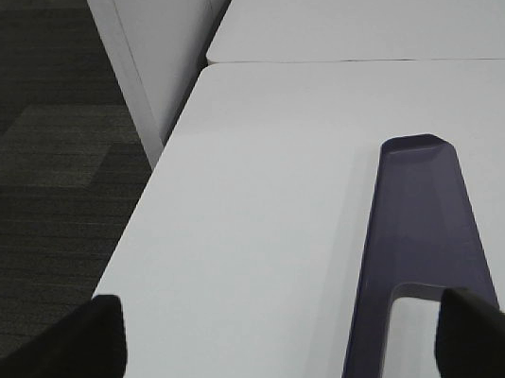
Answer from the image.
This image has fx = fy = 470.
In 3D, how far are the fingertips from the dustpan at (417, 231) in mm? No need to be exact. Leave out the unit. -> 372
